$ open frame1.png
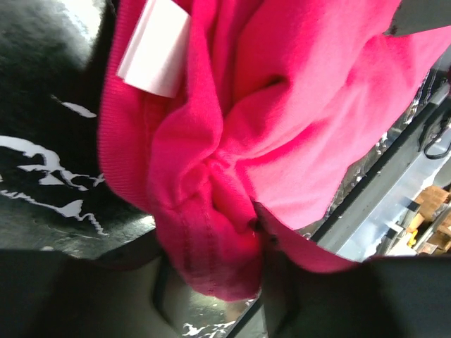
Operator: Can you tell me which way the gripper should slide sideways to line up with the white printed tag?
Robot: left
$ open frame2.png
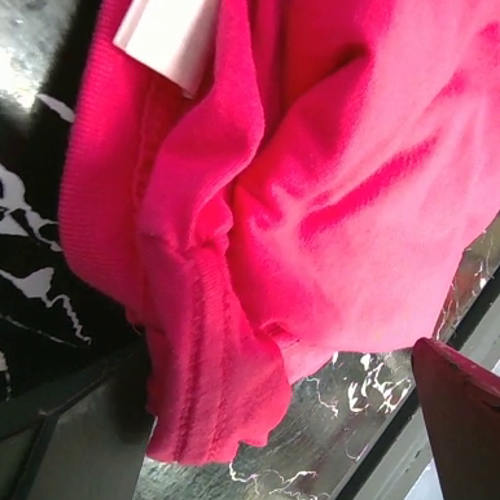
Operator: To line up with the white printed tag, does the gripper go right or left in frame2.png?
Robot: left
